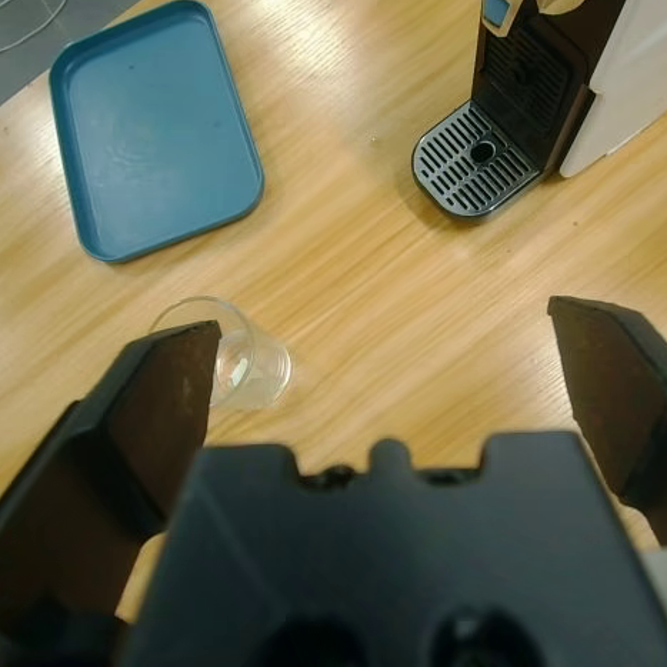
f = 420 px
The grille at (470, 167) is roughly 8.4 cm across.
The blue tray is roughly 17.0 cm across.
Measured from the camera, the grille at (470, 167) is 32.8 cm away.
